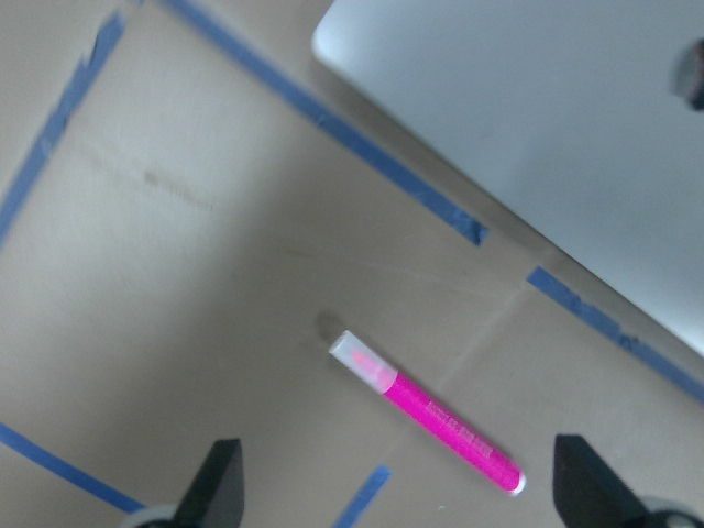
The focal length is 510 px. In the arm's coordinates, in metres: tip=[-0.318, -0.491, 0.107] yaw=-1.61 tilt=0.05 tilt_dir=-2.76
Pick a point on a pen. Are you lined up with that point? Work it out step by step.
Pen: at (385, 378)
Going straight down, the gripper lands at: (374, 337)
Gap right in the image ≈ 0.005 m
Gap up in the image ≈ -0.019 m
Image right, in the arm's axes = (cos(yaw), sin(yaw)) = (cos(-1.61), sin(-1.61)) = (-0.039, -0.999)
Image up, in the arm's axes = (-sin(yaw), cos(yaw)) = (0.999, -0.039)
Move = gap right × image right + gap up × image up = 0.005 × (-0.039, -0.999) + (-0.019) × (0.999, -0.039) = (-0.019, -0.004) m
Target = tip + move = (-0.318, -0.491) + (-0.019, -0.004) = (-0.337, -0.495) m
Length of the move = √((-0.019)² + (-0.004)²) = 0.019 m
Lined up (within 0.02 m)? 0.019 < 0.02, so yes
